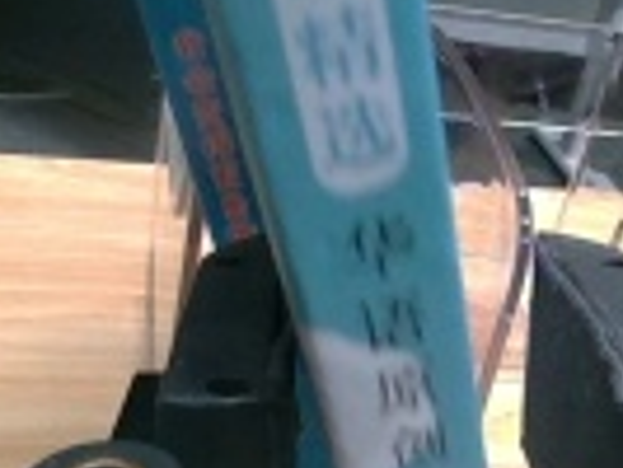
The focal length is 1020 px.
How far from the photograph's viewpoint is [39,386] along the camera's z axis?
33.9cm

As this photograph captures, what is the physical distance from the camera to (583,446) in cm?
8.8

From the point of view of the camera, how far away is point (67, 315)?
0.373 m

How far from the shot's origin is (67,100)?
1984 millimetres

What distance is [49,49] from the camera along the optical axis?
5.789ft

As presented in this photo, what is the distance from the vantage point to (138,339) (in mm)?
371
